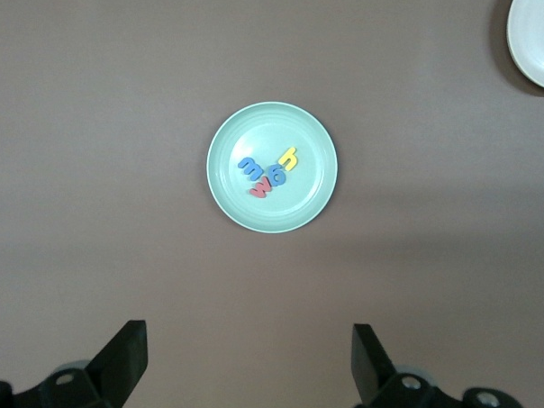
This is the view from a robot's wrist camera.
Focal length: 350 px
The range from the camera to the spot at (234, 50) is 21 in.
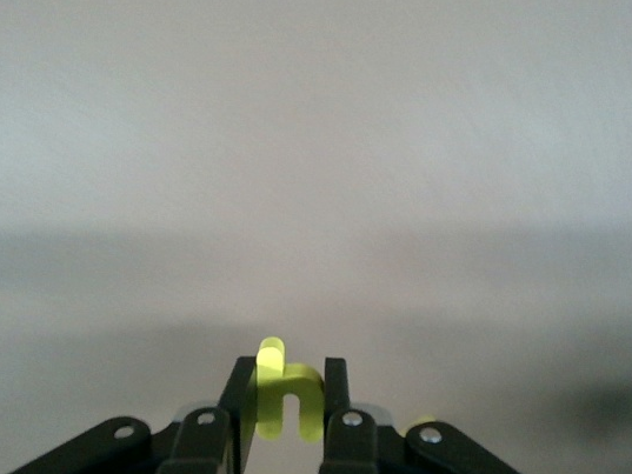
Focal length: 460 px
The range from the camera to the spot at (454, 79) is 9 in.
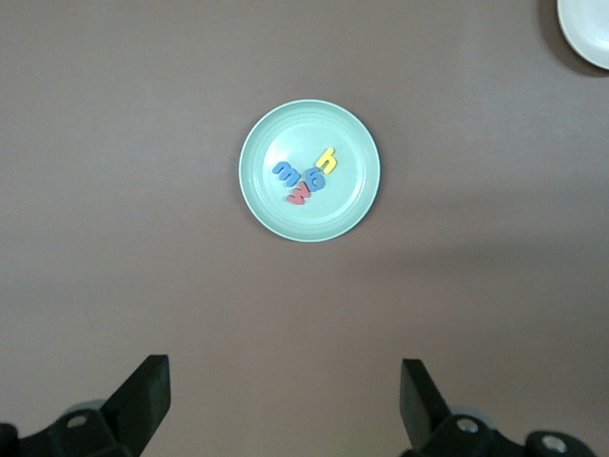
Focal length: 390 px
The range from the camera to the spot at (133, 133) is 23 in.
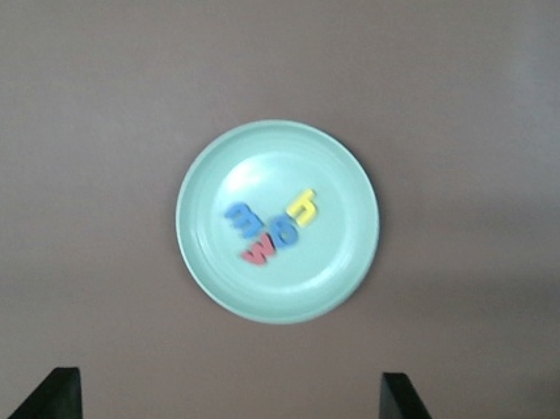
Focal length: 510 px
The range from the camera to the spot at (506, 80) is 20 in.
